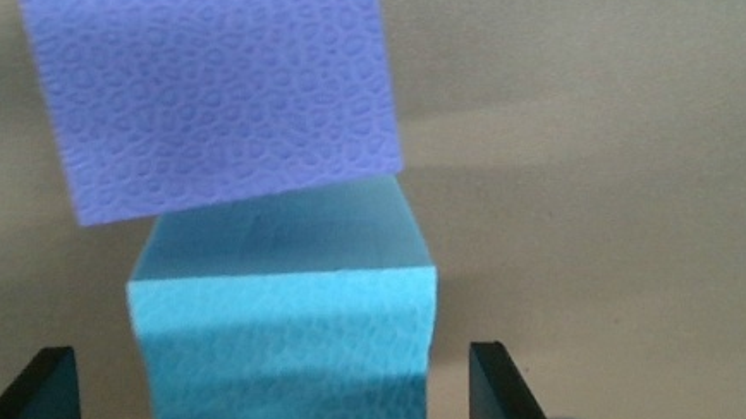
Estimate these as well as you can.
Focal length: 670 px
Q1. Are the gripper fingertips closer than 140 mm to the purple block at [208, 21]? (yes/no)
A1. Yes.

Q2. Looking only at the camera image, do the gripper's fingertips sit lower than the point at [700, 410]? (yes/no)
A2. No.

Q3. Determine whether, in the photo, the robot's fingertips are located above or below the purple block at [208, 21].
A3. Below.

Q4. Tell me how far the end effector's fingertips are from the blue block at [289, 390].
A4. 40 mm.

